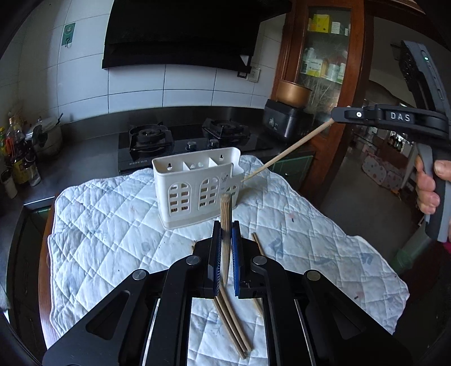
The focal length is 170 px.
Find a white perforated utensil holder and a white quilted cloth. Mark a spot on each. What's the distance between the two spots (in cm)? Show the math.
White perforated utensil holder: pixel (190, 181), depth ~ 31.0 cm
White quilted cloth: pixel (108, 230), depth ~ 31.1 cm
Gap in the image plane ~ 22.6 cm
Depth gap = 31.1 - 31.0 = 0.1 cm
Distance = sqrt(gap in the image plane**2 + depth gap**2) = sqrt(22.6**2 + 0.1**2) = 22.6 cm
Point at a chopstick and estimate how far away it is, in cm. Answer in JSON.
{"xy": [331, 121], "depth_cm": 18.3}
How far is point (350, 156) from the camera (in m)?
3.810
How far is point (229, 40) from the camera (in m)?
0.779
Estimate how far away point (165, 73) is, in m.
0.806
